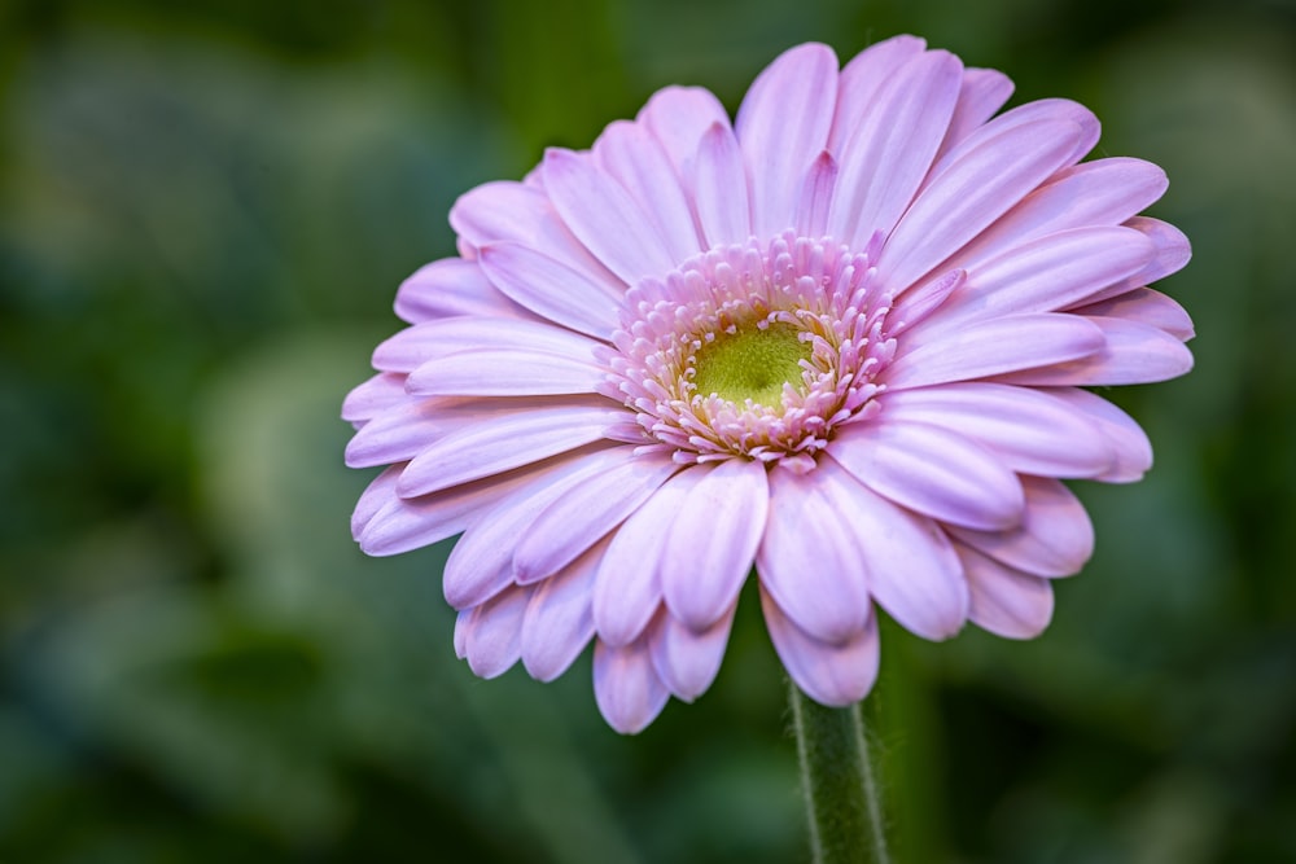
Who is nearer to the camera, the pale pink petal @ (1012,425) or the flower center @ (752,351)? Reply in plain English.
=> Of the flower center @ (752,351) and the pale pink petal @ (1012,425), the one nearer the lens is the pale pink petal.
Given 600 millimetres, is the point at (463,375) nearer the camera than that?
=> yes
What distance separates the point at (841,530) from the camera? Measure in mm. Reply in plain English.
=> The estimated depth of the point at (841,530) from the camera is 213 millimetres.
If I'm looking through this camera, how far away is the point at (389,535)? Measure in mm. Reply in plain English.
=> The photo places the point at (389,535) at a depth of 229 millimetres.
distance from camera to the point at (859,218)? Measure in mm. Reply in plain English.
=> The camera's distance to the point at (859,218) comes out to 243 millimetres.
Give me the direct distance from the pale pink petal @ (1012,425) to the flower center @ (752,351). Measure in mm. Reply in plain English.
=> The Euclidean distance from the pale pink petal @ (1012,425) to the flower center @ (752,351) measures 58 millimetres.
